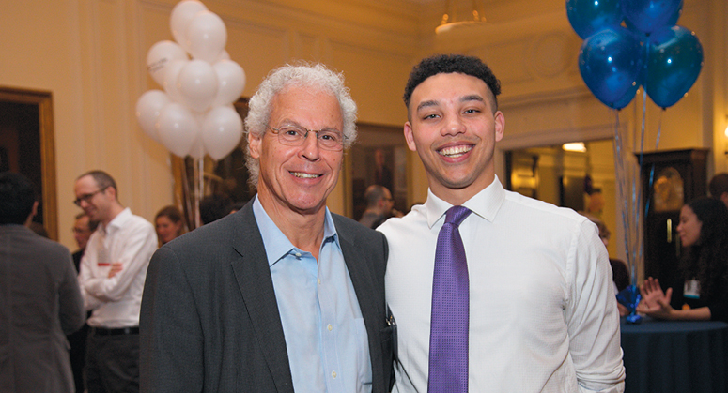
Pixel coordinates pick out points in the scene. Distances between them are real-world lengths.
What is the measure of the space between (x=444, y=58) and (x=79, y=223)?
419 centimetres

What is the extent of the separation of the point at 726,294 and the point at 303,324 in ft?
9.26

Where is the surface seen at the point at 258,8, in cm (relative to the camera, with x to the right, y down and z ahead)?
(-122, -218, 698)

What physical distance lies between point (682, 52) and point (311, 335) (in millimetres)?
3152

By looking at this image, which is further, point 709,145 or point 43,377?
point 709,145

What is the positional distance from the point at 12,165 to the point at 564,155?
8.20 meters

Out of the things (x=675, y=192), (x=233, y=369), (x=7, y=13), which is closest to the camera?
(x=233, y=369)

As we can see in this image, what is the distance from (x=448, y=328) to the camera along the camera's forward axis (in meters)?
1.56

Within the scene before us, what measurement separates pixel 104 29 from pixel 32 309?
3686mm

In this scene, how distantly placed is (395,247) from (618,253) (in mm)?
6205

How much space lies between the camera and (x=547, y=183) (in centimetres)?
962

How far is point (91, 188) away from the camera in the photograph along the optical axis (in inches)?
146

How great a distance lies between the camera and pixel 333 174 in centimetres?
168

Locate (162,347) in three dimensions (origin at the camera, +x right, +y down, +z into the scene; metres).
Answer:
(-0.45, 0.34, 1.36)

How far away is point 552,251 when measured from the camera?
1624 millimetres

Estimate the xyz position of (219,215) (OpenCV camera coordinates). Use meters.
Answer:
(-0.97, 0.13, 4.05)

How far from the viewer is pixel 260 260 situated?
1520mm

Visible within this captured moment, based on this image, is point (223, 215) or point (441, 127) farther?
point (223, 215)

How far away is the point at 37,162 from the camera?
5.20 meters

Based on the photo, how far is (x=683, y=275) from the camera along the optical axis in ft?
11.8

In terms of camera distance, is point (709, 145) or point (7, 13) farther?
point (709, 145)

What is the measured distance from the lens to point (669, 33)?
3.65 metres

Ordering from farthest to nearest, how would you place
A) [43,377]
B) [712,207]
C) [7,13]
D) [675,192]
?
[675,192], [7,13], [712,207], [43,377]
